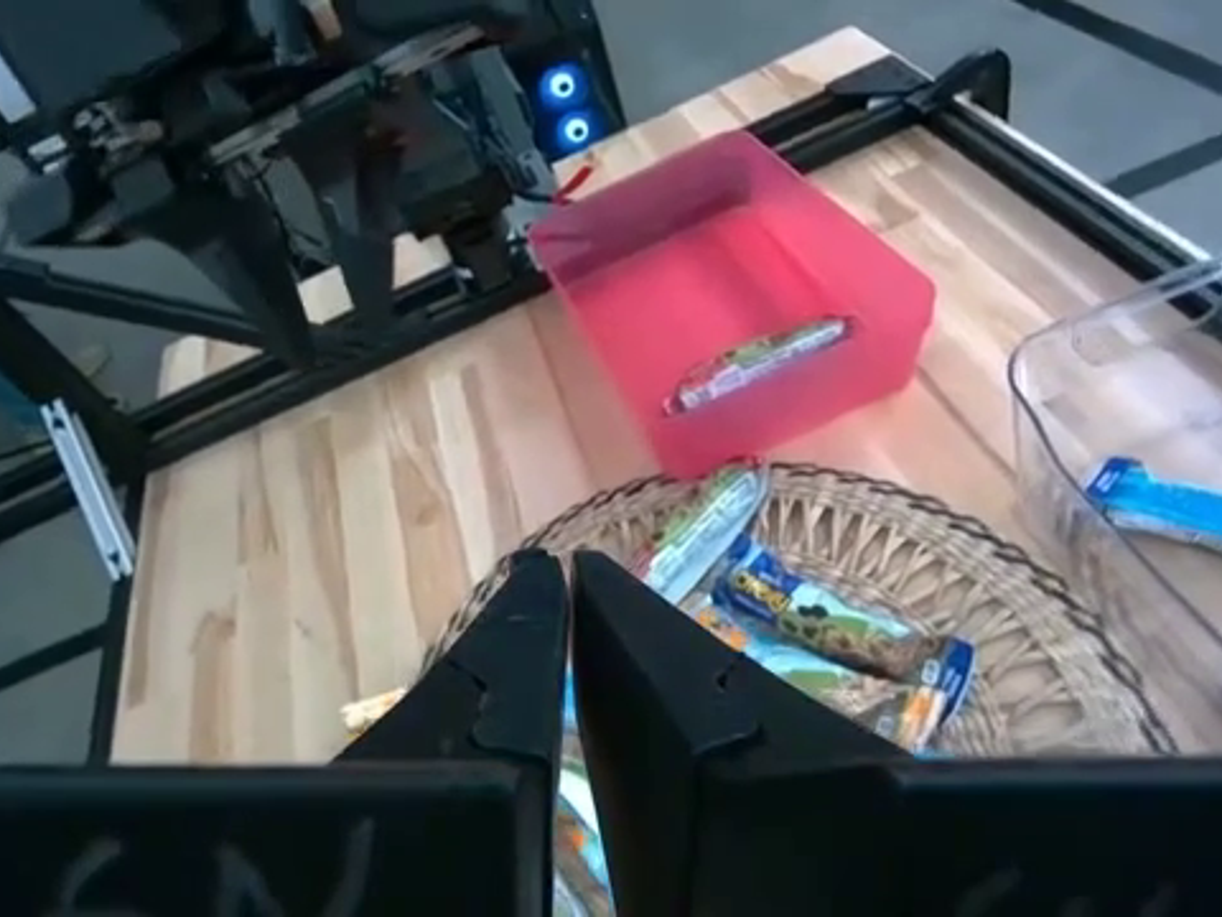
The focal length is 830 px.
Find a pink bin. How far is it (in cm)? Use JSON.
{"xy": [706, 253], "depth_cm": 65.6}
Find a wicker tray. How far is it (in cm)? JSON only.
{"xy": [866, 536], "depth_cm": 45.3}
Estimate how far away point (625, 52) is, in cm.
277.3
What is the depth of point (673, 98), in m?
2.468
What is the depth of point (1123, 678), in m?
0.366
